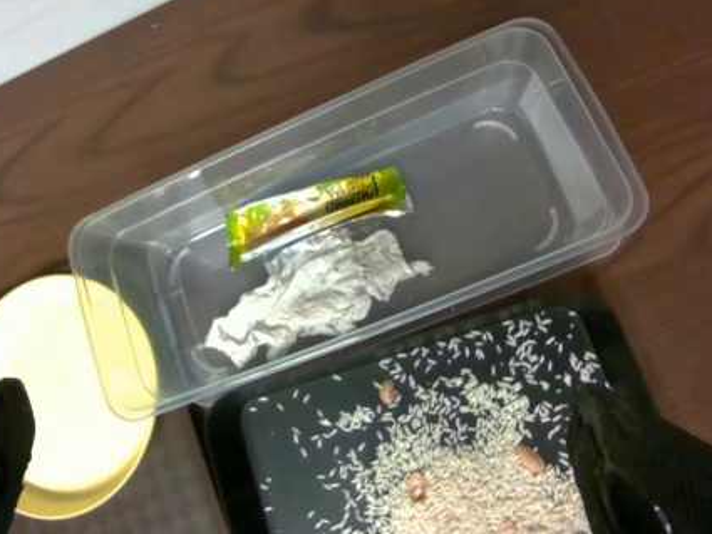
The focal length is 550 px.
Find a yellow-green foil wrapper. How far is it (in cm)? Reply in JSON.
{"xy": [282, 218], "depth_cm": 39.8}
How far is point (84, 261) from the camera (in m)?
0.352
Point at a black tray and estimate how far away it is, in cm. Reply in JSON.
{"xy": [228, 447], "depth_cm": 39.9}
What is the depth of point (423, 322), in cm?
37.3
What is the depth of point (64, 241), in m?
0.476
